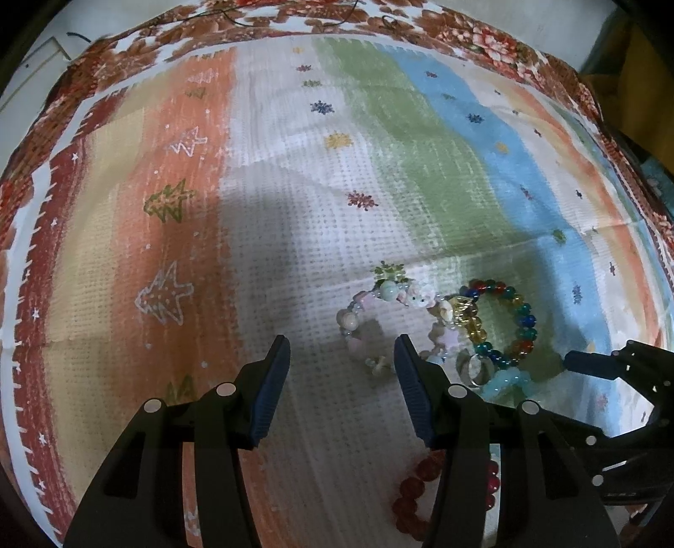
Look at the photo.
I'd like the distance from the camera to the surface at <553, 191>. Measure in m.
Around 0.221 meters.
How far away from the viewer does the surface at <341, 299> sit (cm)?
Somewhere near 14.1 centimeters.
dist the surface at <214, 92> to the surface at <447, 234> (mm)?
Around 271 millimeters, point to point.
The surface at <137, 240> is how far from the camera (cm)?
It's roughly 13.4 centimeters from the lens.
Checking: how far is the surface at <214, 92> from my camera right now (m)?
I'd estimate 0.200 meters.
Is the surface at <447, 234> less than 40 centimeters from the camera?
yes
